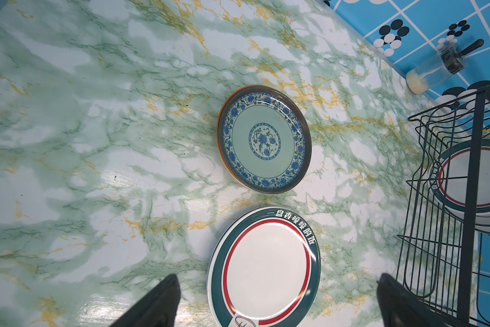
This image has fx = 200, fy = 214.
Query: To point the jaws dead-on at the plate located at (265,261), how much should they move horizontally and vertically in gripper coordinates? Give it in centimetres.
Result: left 1.3 centimeters; down 17.8 centimeters
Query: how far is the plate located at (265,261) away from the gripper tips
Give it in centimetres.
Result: ~24.1 centimeters
